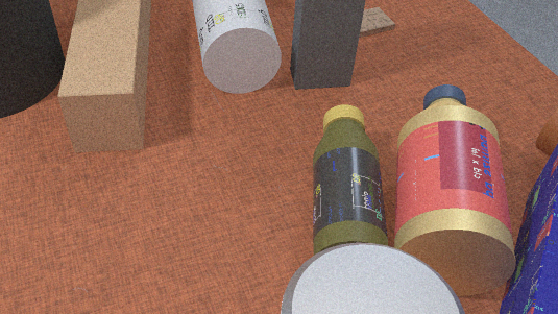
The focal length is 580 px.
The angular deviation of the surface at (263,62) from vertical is 0 deg.
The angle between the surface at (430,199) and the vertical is 55 deg.
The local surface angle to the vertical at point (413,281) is 90 deg.
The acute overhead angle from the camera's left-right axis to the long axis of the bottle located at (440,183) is 81 deg.
